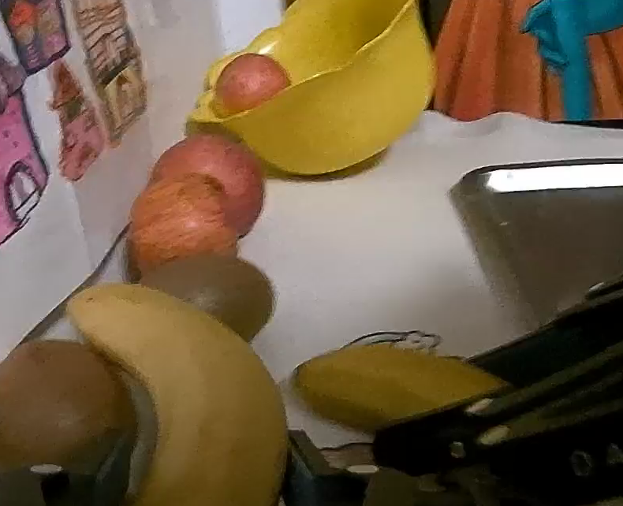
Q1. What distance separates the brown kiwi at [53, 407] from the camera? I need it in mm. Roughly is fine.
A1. approximately 166 millimetres

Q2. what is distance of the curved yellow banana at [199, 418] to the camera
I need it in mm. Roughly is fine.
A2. approximately 131 millimetres

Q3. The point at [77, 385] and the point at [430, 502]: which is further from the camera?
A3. the point at [77, 385]

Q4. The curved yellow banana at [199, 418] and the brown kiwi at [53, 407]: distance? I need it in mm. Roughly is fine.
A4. approximately 66 millimetres

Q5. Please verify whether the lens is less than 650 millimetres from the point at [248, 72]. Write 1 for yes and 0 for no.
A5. 1

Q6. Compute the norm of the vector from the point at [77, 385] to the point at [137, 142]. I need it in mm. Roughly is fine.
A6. approximately 197 millimetres

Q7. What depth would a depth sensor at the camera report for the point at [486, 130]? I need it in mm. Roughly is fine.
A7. approximately 556 millimetres

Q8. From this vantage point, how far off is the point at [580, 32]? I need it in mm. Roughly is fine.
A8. approximately 856 millimetres

